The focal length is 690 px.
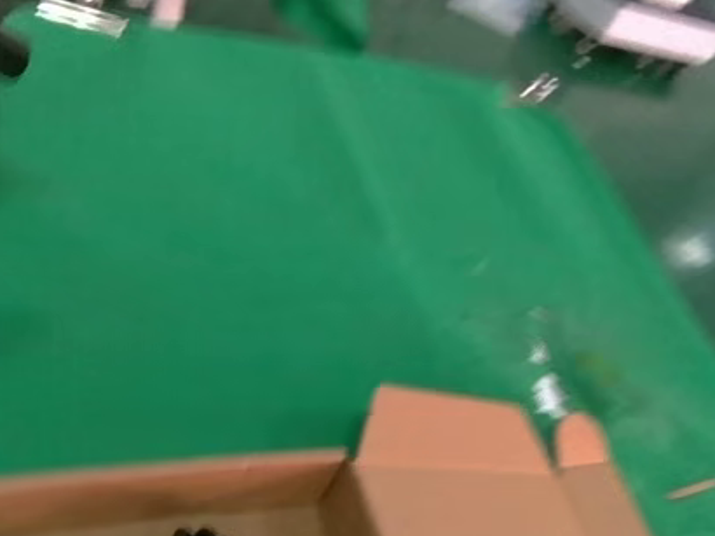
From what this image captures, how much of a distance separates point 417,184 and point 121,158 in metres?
0.26

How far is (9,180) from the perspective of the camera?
1.537ft

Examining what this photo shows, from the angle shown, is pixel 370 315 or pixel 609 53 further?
pixel 609 53

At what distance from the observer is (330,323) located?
1.589 feet

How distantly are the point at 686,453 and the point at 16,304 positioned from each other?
0.49 metres

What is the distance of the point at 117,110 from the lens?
0.56 metres

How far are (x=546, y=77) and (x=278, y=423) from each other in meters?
2.58

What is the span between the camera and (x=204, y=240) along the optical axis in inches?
19.50

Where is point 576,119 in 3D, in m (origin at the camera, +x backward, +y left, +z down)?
(-2.597, -0.807, -0.546)

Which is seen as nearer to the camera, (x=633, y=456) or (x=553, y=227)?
(x=633, y=456)

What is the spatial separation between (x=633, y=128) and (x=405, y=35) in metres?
0.97

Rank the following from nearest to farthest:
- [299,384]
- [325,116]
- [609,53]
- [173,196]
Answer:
[299,384]
[173,196]
[325,116]
[609,53]

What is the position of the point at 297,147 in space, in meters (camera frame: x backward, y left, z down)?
(-0.605, 0.053, -0.105)

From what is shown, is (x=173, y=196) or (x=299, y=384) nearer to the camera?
(x=299, y=384)

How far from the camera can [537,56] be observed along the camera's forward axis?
2.83m

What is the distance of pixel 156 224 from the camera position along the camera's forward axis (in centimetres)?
48.9

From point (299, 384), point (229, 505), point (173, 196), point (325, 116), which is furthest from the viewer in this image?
point (325, 116)

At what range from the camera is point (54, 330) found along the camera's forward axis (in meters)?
0.40

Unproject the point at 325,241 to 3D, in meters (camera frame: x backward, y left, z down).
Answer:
(-0.538, 0.026, -0.020)

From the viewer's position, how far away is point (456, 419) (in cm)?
42.2

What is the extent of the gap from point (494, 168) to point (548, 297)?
6.55 inches

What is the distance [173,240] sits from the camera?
19.08 inches

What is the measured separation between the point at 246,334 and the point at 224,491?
0.423 ft
